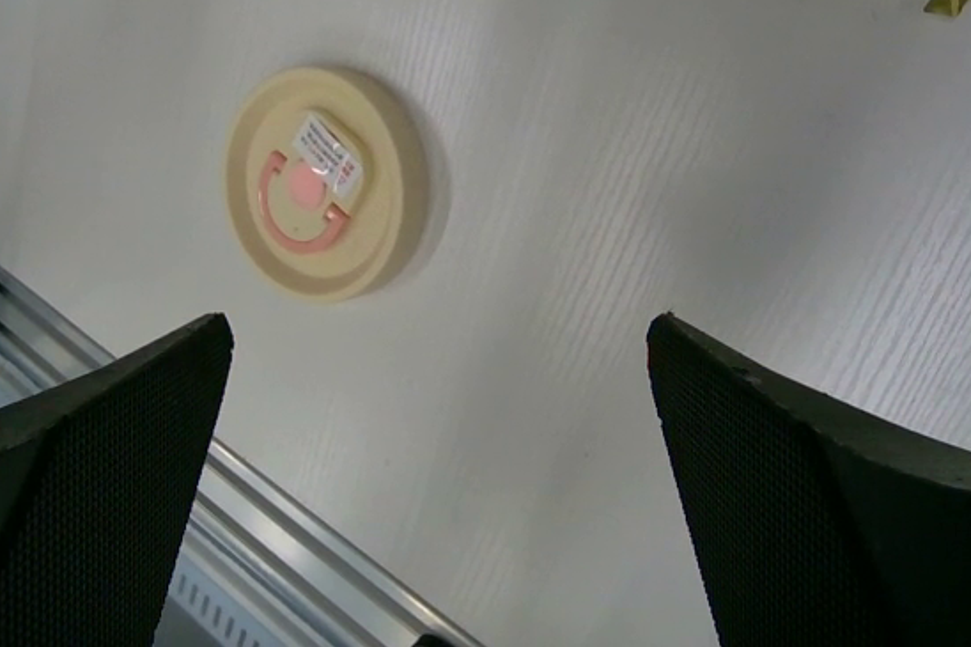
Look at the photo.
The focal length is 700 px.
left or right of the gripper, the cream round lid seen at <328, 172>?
Left!

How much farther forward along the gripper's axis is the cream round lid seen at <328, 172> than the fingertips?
It's 15.1 cm.

